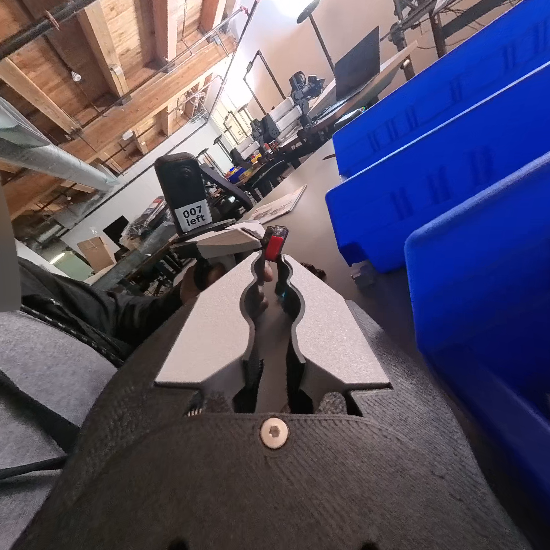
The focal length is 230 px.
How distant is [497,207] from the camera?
0.075m

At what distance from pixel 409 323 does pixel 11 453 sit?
0.280 metres

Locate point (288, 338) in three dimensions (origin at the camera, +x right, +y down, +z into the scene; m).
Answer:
(0.014, 0.065, 0.237)

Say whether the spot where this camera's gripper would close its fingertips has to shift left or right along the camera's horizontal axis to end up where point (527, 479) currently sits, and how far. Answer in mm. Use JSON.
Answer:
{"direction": "right", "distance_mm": 76}

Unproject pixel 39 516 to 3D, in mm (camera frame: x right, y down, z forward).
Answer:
(-43, 44, 42)

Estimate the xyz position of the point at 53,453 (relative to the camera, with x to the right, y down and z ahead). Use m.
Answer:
(-0.158, 0.127, 0.164)

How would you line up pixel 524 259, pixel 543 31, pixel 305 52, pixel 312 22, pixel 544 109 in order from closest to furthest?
pixel 524 259, pixel 544 109, pixel 543 31, pixel 312 22, pixel 305 52

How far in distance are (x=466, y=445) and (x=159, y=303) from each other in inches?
14.30

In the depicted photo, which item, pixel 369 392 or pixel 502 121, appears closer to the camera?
pixel 369 392

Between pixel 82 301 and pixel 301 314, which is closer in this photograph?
pixel 301 314

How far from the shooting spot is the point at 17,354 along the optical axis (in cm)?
19.3

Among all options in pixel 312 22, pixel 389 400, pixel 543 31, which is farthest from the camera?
pixel 312 22

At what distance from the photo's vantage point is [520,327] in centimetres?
9.6

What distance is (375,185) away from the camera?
0.159m

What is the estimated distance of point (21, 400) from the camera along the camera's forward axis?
17.0 cm

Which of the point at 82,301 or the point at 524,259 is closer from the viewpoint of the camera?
the point at 524,259

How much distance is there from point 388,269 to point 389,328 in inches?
2.29

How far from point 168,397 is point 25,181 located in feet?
20.079

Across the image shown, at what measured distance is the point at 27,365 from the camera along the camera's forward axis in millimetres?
192

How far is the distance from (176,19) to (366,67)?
4.439 meters

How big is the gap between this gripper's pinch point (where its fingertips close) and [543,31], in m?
0.351

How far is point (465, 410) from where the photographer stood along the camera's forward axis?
87mm

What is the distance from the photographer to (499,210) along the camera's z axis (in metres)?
0.075

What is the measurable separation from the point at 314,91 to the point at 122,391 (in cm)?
173.1

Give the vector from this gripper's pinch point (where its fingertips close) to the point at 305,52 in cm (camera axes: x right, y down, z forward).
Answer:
(53.2, -382.0, 382.5)

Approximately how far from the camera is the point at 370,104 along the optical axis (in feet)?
4.365

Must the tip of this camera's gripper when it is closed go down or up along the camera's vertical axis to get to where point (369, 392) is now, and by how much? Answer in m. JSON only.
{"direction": "down", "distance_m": 0.047}
